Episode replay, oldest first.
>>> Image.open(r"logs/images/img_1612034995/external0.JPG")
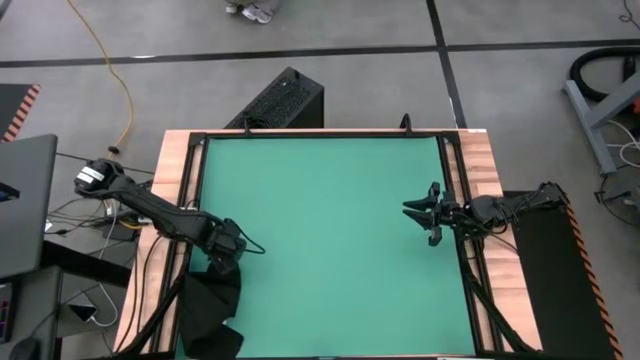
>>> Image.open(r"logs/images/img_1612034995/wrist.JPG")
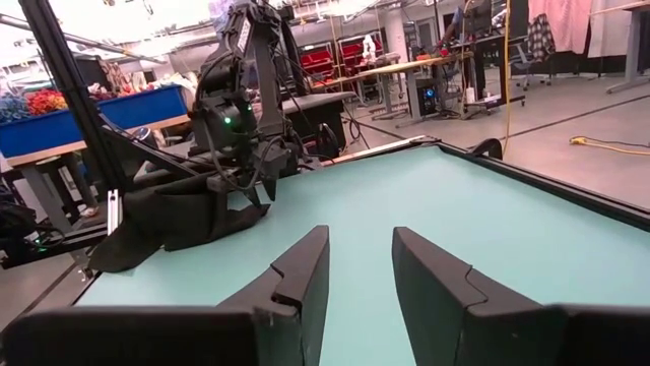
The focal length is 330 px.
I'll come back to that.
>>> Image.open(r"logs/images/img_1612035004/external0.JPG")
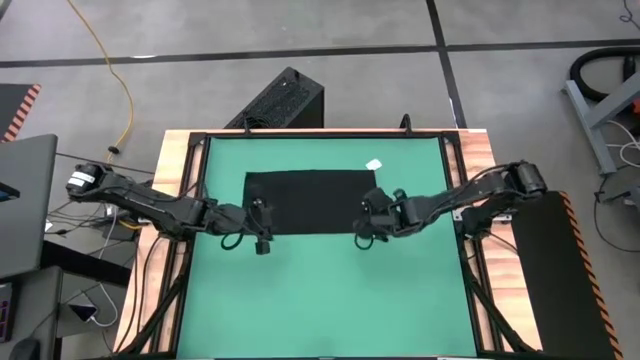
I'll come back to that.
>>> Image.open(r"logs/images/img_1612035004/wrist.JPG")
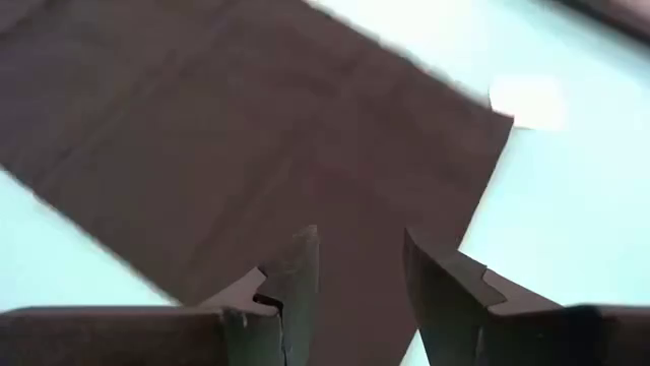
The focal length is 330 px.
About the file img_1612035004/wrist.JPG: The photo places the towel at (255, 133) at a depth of 21.9 centimeters.
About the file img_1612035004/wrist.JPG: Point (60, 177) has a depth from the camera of 20.5 centimeters.
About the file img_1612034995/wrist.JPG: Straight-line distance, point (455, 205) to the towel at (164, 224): 49.6 centimeters.
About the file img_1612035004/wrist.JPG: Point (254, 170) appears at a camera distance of 20.9 centimeters.
